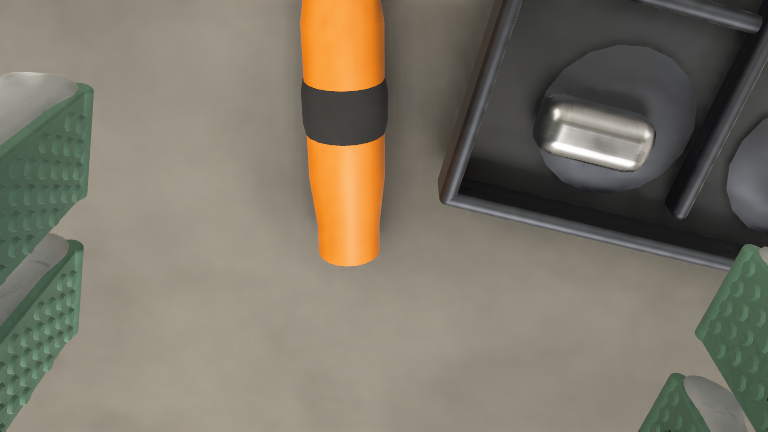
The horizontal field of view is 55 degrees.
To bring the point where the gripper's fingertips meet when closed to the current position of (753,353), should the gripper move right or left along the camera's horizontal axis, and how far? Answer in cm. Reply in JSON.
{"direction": "right", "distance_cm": 5.8}

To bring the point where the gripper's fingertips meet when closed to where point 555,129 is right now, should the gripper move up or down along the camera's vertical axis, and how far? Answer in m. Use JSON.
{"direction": "up", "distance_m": 0.033}

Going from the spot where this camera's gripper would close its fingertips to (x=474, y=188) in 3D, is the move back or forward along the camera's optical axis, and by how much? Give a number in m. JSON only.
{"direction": "forward", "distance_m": 0.045}

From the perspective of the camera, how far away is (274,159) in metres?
0.19

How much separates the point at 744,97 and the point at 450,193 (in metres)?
0.07

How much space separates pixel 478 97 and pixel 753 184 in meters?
0.07

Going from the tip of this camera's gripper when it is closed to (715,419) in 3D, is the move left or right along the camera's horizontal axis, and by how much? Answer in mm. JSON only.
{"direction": "right", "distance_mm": 57}

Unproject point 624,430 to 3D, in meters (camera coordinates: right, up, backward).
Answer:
(0.077, -0.068, -0.235)

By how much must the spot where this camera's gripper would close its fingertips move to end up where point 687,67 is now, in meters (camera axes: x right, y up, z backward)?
(0.068, 0.048, -0.036)

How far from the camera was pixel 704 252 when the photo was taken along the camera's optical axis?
18.2 centimetres

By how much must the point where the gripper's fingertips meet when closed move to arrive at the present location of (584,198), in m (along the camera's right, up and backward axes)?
(0.049, 0.018, -0.053)

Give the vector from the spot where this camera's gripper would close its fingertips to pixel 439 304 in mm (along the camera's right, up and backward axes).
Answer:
(14, -13, -78)

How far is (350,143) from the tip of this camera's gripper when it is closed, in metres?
0.05

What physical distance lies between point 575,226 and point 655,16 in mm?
51

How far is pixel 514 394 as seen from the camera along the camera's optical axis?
22.9 cm

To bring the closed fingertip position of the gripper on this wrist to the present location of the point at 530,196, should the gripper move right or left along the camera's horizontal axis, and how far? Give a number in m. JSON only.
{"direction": "right", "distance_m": 0.034}

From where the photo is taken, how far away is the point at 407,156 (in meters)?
0.19

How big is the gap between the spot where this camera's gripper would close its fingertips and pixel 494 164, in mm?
61

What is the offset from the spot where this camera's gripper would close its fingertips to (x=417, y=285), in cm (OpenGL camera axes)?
(0.7, -0.7, -7.5)

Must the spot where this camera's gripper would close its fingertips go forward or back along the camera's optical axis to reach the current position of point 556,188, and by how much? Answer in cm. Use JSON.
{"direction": "forward", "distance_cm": 5.2}
